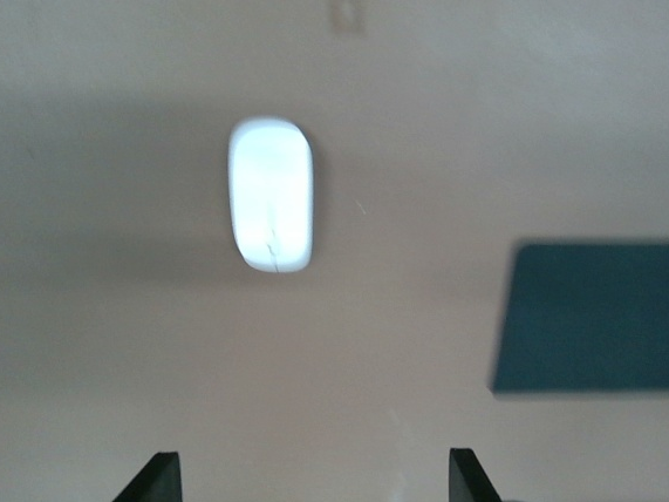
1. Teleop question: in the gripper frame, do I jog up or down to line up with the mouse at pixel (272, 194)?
up
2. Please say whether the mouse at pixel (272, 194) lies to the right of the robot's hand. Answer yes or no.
No
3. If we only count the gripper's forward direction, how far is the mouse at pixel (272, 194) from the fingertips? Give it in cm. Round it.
19
